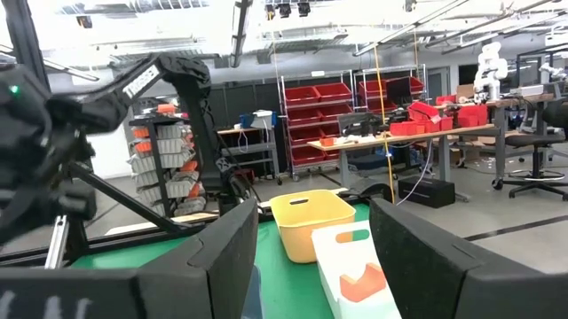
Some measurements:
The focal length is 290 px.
the point at (x=410, y=181) depth (from camera):
3.04 meters
measured depth of the point at (x=164, y=175):
2.58 meters
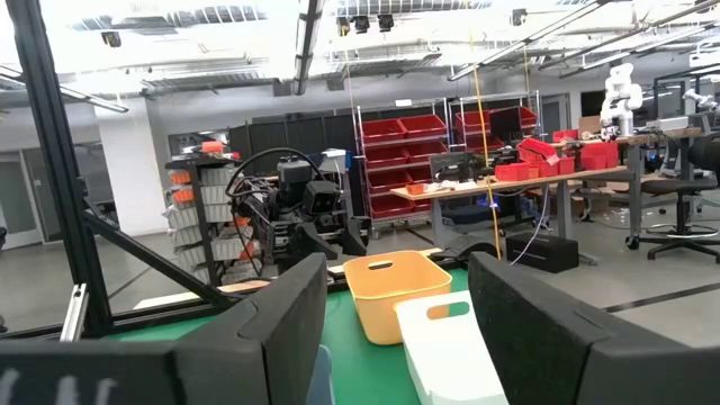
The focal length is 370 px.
the point at (x=510, y=110) depth (from camera):
3.51 meters
measured depth of the point at (x=388, y=212):
3.65 meters
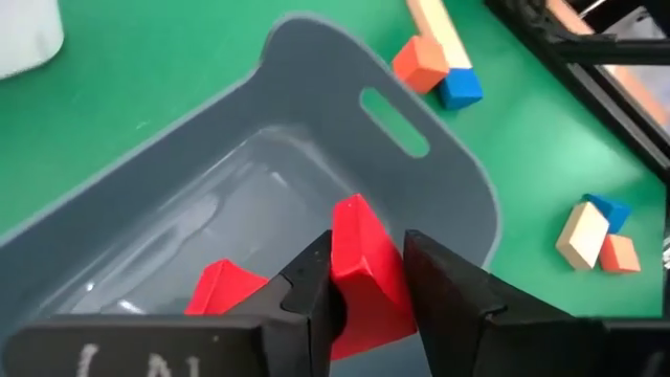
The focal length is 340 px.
the point at (x=452, y=112) depth (from camera):
0.30 meters
measured depth of the point at (x=24, y=143):
0.16 meters
